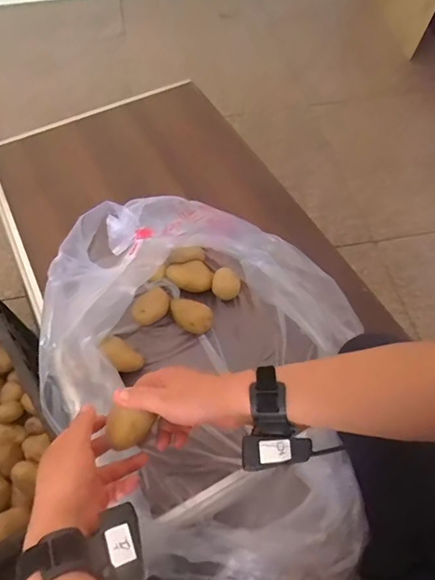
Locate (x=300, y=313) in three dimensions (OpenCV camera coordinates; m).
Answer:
(0.121, 0.034, 0.625)

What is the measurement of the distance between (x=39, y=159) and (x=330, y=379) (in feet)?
3.10

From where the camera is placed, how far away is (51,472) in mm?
410

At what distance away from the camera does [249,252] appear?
25.95 inches

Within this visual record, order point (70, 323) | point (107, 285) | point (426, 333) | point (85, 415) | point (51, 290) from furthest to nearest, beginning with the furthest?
1. point (426, 333)
2. point (107, 285)
3. point (70, 323)
4. point (51, 290)
5. point (85, 415)

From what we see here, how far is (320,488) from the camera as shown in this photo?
0.54 m

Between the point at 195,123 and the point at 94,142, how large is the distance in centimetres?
25.6

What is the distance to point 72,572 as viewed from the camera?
13.73 inches

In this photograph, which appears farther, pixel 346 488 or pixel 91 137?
pixel 91 137

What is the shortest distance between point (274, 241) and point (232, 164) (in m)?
0.31

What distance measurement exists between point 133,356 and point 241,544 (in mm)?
302

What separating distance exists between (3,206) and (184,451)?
0.67 m

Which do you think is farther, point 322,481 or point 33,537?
point 322,481

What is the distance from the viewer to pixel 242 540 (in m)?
0.56

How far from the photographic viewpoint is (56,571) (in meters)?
0.34

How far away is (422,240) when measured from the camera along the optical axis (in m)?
1.15

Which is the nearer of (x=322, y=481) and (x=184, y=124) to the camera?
(x=322, y=481)

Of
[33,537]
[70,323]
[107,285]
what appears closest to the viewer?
[33,537]

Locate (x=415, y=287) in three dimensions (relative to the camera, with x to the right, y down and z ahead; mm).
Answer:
(513, -8, 1103)

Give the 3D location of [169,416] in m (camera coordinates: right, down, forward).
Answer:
(-0.050, 0.134, 0.457)

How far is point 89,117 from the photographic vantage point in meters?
1.06

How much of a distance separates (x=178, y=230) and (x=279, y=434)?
1.009 ft

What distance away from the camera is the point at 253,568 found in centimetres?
54.9
